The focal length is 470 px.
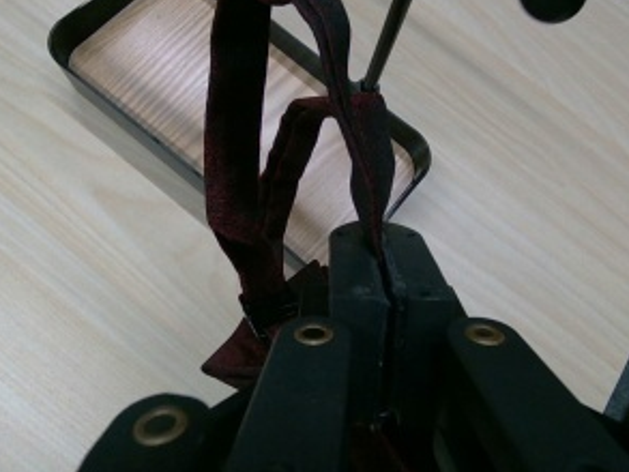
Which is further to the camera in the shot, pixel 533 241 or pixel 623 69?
pixel 623 69

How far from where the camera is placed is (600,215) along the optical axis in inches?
11.55

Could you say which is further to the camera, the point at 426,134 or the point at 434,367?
the point at 426,134

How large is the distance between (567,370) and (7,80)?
1.180 feet

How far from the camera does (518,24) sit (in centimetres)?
32.5

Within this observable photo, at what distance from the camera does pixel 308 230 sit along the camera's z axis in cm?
25.9

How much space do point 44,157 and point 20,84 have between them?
48mm

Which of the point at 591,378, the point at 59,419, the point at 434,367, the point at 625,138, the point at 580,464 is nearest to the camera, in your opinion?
the point at 580,464

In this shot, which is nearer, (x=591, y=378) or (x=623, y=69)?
(x=591, y=378)

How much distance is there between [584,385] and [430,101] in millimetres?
194

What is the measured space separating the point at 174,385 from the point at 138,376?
18 millimetres

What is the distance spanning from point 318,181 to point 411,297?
19.5 centimetres

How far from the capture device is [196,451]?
54mm

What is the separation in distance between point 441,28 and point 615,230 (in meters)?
0.18

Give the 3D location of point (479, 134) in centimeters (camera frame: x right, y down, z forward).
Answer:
(10.7, -6.6, 29.7)

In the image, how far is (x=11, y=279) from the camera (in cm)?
23.9

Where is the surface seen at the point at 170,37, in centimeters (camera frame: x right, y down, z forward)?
(-8.4, -11.7, 27.5)

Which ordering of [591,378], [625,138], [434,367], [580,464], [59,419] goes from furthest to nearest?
[625,138] → [591,378] → [59,419] → [434,367] → [580,464]

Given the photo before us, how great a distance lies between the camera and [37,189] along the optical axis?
0.828 ft

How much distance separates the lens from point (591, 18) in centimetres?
33.5

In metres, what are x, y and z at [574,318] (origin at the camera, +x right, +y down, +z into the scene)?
(0.155, 0.049, 0.273)

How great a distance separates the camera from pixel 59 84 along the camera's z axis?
0.883 feet

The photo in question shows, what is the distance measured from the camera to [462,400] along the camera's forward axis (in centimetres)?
6.6
